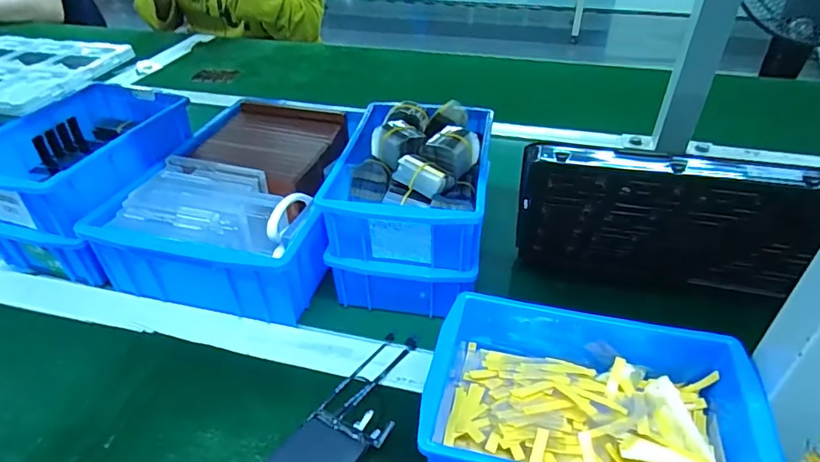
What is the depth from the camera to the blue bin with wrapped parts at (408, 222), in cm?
47.0
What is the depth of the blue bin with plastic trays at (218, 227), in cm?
54.2
